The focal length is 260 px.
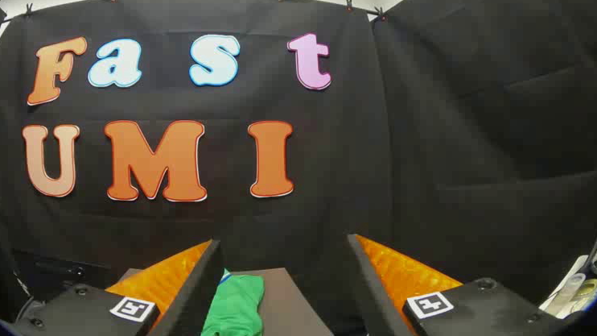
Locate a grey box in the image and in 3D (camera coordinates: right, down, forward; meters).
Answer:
(290,318), at (-0.010, 0.364, 0.448)

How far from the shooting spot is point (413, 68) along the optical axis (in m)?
1.165

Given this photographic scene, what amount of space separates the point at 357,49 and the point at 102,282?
6.066 feet

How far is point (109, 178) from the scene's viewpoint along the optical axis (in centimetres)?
82.3

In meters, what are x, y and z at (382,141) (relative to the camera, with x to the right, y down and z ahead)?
(0.423, -0.143, 1.252)

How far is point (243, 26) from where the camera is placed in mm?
1018

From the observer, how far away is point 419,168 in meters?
1.174

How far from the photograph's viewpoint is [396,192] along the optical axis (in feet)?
4.251

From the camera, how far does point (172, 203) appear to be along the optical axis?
3.001 feet

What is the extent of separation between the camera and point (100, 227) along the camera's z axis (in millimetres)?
800

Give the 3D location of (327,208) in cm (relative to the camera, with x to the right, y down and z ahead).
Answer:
(13.0, 20.8, 114.0)

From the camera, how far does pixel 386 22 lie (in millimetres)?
1280

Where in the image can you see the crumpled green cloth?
(234, 318)

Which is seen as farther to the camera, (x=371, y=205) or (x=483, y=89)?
(x=371, y=205)

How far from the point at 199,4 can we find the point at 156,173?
3.050 feet

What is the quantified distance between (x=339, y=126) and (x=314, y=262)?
72.6 cm

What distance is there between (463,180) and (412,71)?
2.242 feet

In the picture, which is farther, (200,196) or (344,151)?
(344,151)

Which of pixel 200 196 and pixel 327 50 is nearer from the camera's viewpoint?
pixel 200 196
